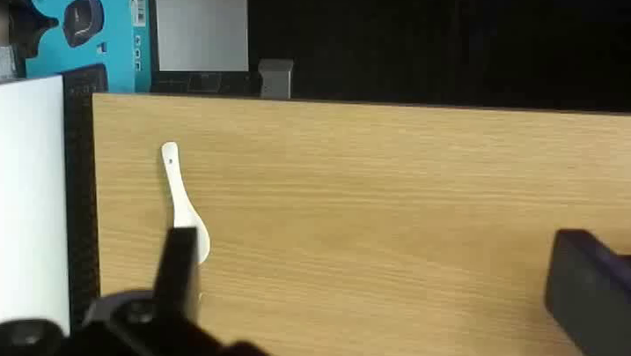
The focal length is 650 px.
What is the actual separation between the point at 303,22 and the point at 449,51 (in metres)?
0.332

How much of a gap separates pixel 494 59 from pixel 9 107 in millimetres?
1078

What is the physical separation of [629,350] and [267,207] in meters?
0.591

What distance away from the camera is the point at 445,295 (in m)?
0.702

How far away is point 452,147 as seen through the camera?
668mm

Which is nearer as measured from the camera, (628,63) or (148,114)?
(148,114)

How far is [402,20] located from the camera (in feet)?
4.771

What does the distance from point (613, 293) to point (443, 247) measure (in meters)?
0.560

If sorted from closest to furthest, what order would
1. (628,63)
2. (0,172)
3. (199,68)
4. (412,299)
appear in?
(0,172), (412,299), (199,68), (628,63)

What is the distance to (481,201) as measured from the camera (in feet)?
2.211

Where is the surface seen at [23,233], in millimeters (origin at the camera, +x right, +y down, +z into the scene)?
(-326, 62, 695)

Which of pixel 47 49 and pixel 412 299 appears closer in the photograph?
pixel 412 299

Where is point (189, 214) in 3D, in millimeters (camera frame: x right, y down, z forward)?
(-144, 42, 726)

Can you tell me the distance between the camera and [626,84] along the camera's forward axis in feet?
4.644

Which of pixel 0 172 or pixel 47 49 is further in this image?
pixel 47 49

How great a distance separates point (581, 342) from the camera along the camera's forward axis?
0.152 m

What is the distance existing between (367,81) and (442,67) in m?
0.167

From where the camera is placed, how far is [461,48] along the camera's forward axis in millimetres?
1450

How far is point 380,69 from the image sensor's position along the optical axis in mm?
1490

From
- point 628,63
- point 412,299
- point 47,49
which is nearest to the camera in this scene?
point 412,299

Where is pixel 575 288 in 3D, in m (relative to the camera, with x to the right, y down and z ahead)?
(0.059, 0.025, 0.154)

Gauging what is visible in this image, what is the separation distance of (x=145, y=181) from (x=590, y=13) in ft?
3.474

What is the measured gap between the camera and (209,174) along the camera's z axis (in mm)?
719
